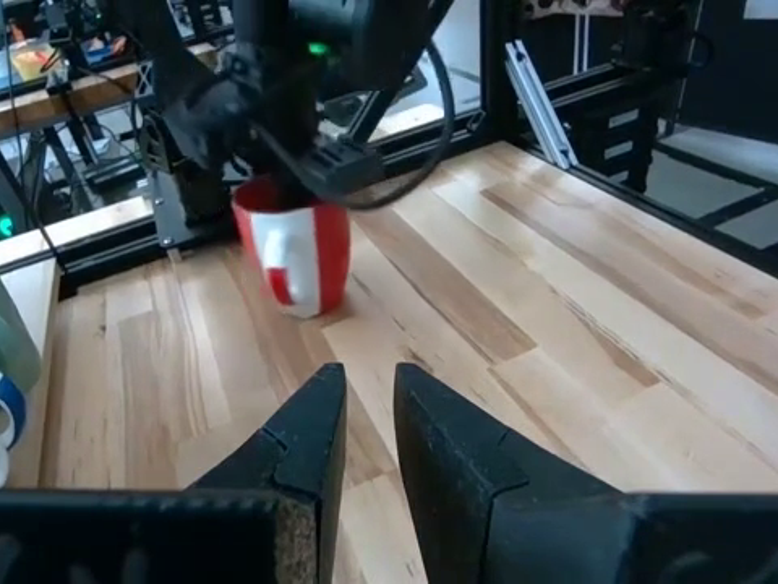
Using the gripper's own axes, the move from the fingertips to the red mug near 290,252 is 0.039 m to the left, 0.048 m down and 0.284 m forward.
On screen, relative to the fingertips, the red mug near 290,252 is higher.
